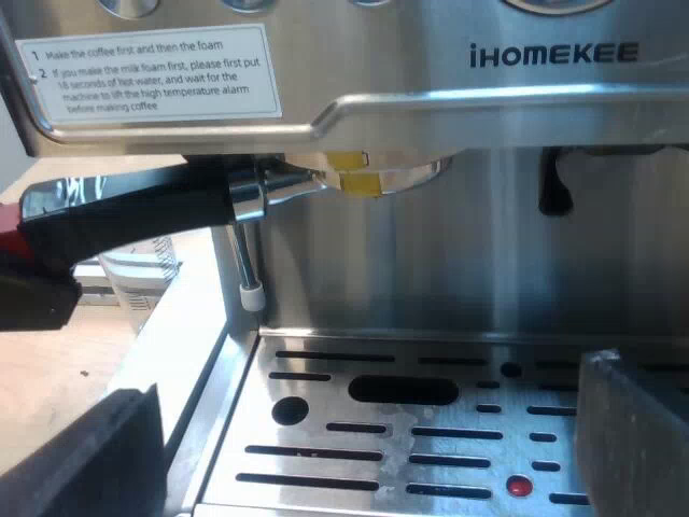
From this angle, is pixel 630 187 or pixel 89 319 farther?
pixel 89 319

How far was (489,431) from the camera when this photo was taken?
12.22 inches

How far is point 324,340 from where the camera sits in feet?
1.213

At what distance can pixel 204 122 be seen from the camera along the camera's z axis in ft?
0.612

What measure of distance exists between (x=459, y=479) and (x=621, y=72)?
0.630ft

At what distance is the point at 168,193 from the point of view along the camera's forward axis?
0.798ft

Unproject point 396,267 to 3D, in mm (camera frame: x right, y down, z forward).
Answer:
(22, -2, 344)

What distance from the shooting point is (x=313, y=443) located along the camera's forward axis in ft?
1.032

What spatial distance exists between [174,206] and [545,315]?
0.203 m

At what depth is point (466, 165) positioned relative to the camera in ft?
0.997

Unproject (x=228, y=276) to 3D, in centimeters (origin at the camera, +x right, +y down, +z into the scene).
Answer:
(-7.0, 0.3, 36.6)

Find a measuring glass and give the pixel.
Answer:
(140, 269)

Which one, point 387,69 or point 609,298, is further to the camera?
point 609,298

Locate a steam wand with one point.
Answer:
[243, 260]

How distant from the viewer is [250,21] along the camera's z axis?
16.7 cm

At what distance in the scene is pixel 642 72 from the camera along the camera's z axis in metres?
0.162

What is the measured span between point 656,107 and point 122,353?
391 millimetres

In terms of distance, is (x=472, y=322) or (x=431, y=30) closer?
(x=431, y=30)

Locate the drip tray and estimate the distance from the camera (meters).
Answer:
(431, 431), 0.314 meters

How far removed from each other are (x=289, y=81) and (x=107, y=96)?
5.3 cm
